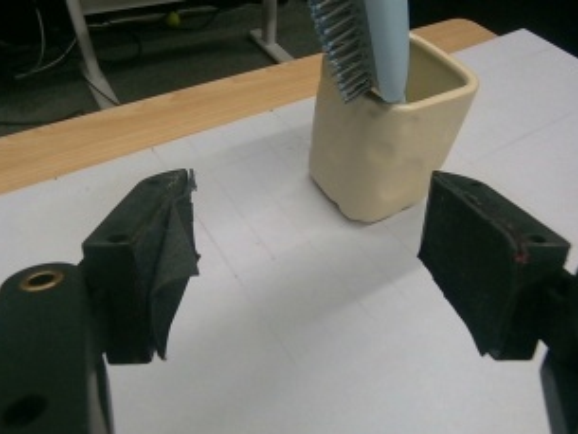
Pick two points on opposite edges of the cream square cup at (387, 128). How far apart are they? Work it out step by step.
Real span: about 9.8 cm
Edges: (317, 96), (445, 156)
Apparent span = sqrt((445 - 317)^2 + (156 - 96)^2) = 141 px
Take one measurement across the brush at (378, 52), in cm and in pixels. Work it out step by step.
Real span: about 4.1 cm
Edges: (325, 52), (408, 52)
Apparent span = 408 - 325 = 83 px
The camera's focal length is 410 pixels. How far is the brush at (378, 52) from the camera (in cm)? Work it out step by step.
Depth = focal length * real span / apparent span = 410 * 4.1 / 83 = 20.3 cm
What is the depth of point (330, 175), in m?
0.30
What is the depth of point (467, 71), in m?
0.26
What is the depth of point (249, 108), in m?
0.43
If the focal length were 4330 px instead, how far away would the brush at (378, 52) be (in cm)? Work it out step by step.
Depth = focal length * real span / apparent span = 4330 * 4.1 / 83 = 213.9 cm
